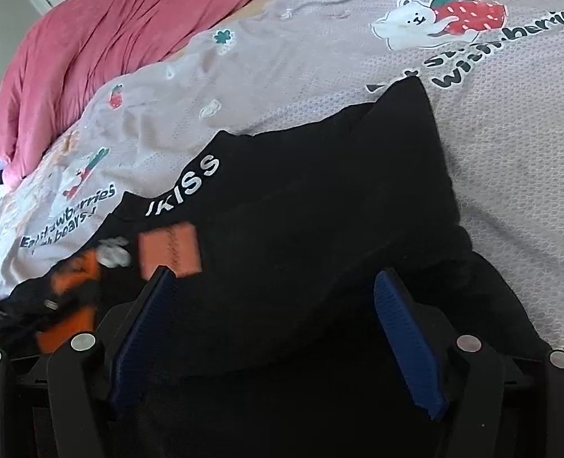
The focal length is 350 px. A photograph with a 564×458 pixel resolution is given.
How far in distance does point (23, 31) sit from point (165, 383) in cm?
336.0

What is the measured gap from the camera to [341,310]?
160 mm

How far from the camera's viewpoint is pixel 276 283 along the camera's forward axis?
0.638 feet

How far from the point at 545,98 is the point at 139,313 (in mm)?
272

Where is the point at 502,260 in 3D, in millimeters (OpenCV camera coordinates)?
(112, 20, 150)

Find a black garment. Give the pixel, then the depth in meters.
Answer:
(307, 210), 0.211 meters

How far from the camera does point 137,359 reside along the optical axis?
0.08 m

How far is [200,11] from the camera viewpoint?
30.40 inches

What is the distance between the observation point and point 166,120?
0.44 meters

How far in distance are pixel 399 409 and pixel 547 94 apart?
228 millimetres

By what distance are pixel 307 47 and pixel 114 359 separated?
1.394ft

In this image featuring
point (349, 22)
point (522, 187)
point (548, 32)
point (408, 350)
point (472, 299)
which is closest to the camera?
point (408, 350)

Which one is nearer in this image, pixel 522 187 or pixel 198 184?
pixel 522 187

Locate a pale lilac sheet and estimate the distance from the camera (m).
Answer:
(532, 86), 0.191 m

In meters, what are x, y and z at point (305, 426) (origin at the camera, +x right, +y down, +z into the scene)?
(0.012, 0.096, 0.148)

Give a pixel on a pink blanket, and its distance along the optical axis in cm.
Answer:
[166,2], 79.9 cm

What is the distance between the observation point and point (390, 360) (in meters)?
0.15

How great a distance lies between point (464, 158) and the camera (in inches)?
7.73

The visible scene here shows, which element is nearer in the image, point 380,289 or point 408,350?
point 408,350

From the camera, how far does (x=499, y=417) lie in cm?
5.2
